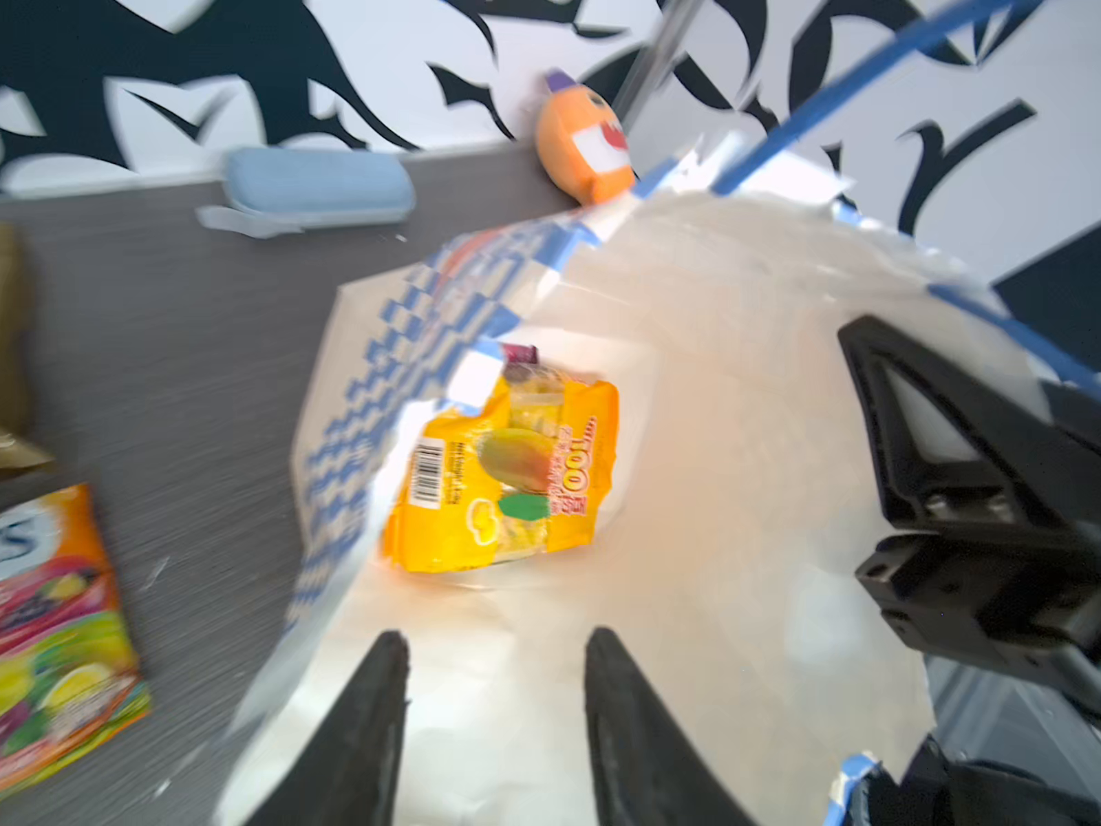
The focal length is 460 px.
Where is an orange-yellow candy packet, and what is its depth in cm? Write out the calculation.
Pixel: (509, 480)
Edge pixels: (483, 566), (532, 365)
Size in the image = sqrt((532 - 483)^2 + (566 - 365)^2) = 207 px
True size ≈ 13.3 cm
Distance from the camera = focal length * true size / size in the image = 460 * 13.3 / 207 = 29.6 cm
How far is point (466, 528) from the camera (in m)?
0.305
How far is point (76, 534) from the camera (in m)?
0.295
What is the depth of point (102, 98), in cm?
40.0
